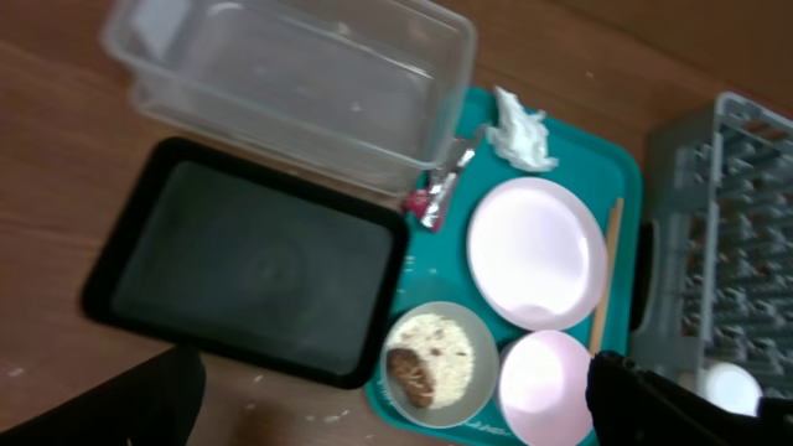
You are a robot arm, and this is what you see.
**Question:** Find the displacement vector from the gripper fingertips to the tissue, in centimeters, with components along the camera axes, x right, y down, z forward.
**Answer:** 14.9, -14.1, 39.5

